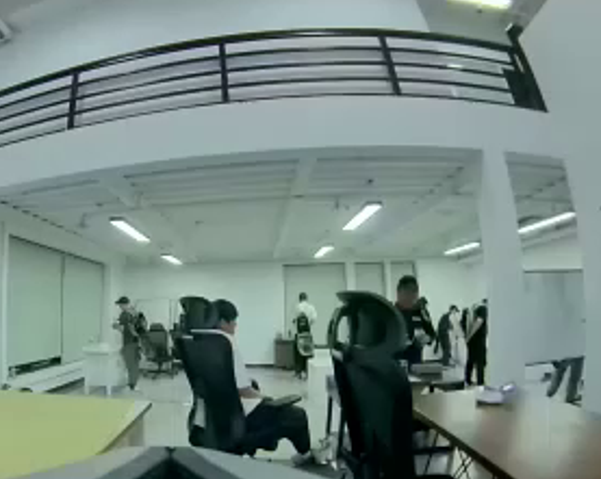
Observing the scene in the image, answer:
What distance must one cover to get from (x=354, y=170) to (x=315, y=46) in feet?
4.36

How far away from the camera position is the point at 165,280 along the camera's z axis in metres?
7.07

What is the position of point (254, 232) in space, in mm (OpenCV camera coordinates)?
(-766, -119, 5714)

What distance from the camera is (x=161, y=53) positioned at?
9.443ft

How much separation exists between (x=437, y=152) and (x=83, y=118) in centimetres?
329.0

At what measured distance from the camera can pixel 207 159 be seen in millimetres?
2688

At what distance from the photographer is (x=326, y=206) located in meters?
4.79

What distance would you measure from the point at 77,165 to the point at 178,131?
98.2cm

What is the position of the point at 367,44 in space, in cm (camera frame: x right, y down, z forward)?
(74.8, -188.5, 320.3)

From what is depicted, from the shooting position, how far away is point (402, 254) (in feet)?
25.04

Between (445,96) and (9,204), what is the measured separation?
5.24 metres

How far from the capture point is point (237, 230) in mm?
5454

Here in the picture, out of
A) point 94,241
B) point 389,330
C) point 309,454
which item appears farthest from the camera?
point 94,241

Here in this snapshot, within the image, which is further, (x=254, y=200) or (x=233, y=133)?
(x=254, y=200)

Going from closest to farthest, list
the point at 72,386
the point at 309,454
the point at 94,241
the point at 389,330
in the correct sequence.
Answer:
the point at 389,330, the point at 309,454, the point at 72,386, the point at 94,241

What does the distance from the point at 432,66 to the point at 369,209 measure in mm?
1700

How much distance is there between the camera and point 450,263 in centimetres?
777.3

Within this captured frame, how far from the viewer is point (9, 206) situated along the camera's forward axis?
130.01 inches

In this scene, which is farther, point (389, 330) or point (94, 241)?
point (94, 241)

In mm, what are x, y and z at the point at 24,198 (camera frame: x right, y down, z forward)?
(-3333, -648, 3124)

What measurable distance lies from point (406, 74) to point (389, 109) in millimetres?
654

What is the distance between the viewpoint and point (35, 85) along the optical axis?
2676 mm
